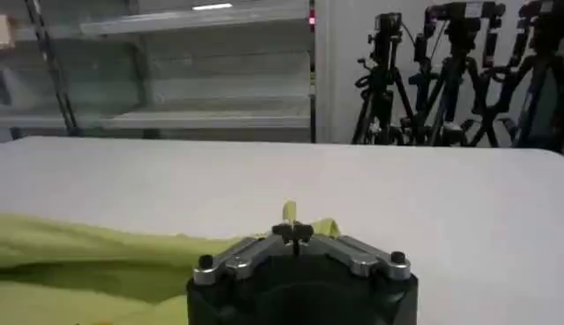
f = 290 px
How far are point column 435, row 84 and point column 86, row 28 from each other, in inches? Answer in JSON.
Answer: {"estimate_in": 52.9}
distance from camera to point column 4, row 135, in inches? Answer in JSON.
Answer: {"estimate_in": 65.5}
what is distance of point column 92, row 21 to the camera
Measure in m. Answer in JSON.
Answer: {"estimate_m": 1.182}
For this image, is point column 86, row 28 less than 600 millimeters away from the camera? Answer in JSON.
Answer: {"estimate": false}
